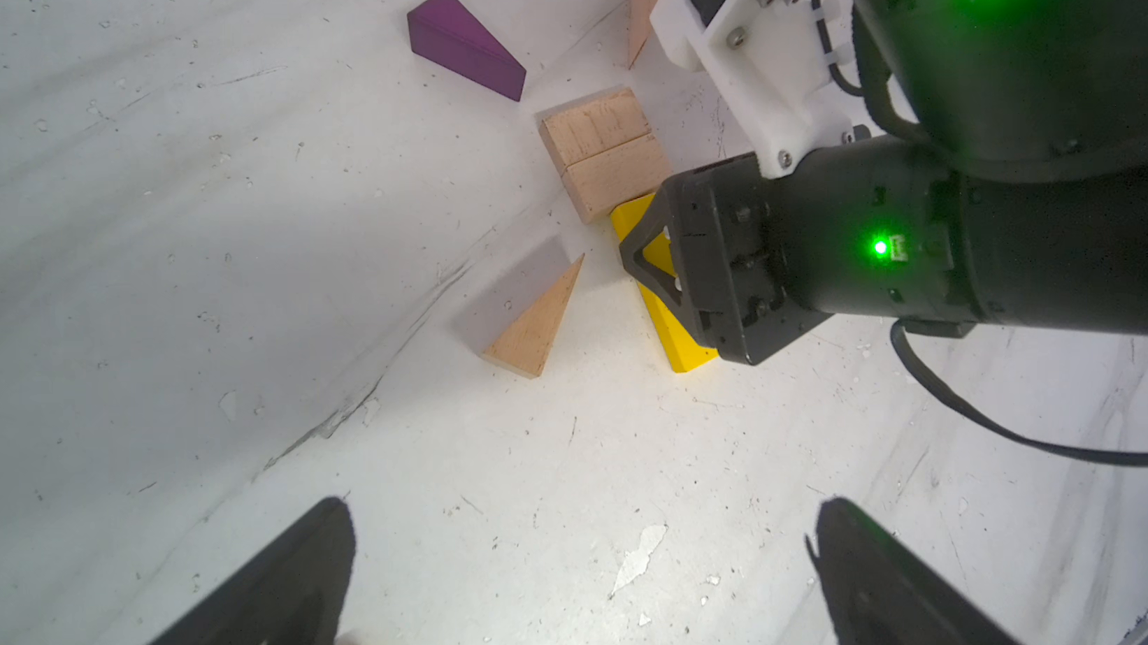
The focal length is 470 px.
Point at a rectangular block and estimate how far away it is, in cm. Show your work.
Position in the image: (621, 172)
Opposite edges: (604, 151), (629, 200)
Size in pixels = √((629 − 604)² + (200 − 151)²) = 55 px
True size ≈ 2.9 cm
Depth = focal length × true size / size in pixels = 470 × 2.9 / 55 = 24.8 cm
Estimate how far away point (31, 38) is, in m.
0.207
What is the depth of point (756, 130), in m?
0.170
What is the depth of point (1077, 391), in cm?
33.4
